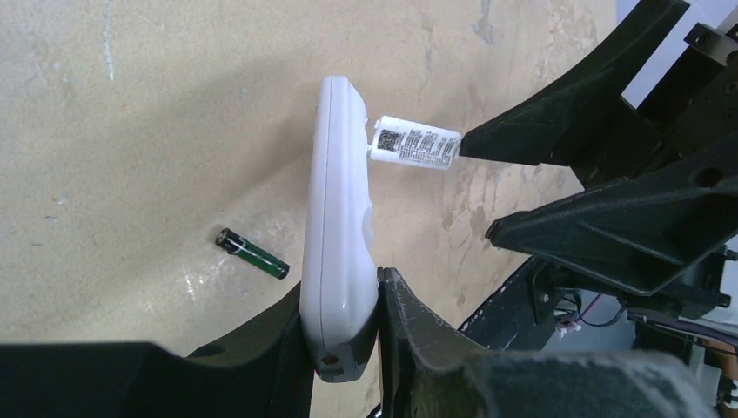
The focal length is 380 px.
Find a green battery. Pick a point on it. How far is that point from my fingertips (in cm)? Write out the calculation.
Where the fingertips would meet: pixel (354, 273), depth ≈ 14.8 cm
Green battery: pixel (229, 239), depth ≈ 18.5 cm
Ahead = object depth − fingertip depth = 18.5 − 14.8 = 3.7 cm
Right of the fingertips ≈ -6.4 cm
Down from the fingertips ≈ -1.1 cm
Distance = √(ahead² + right² + down²) = √(3.7² + (-6.4)² + (-1.1)²) = 7.5 cm
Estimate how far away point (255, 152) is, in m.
0.20
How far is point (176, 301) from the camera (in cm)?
17.9
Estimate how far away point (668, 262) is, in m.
0.17
